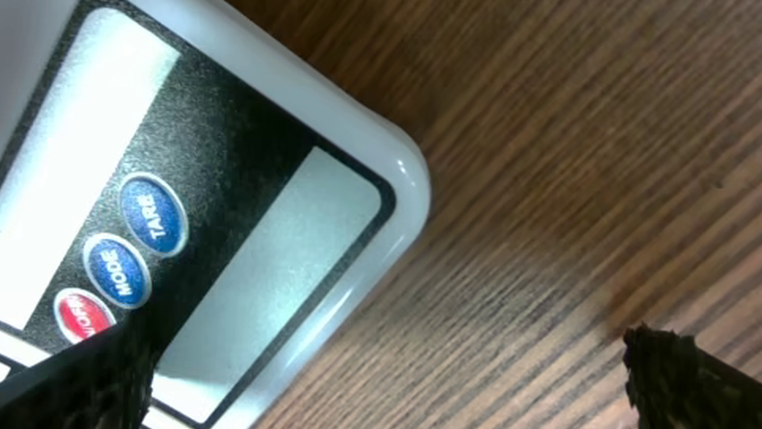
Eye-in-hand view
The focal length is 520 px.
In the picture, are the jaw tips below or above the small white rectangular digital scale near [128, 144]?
below
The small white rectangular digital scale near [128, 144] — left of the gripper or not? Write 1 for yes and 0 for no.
1
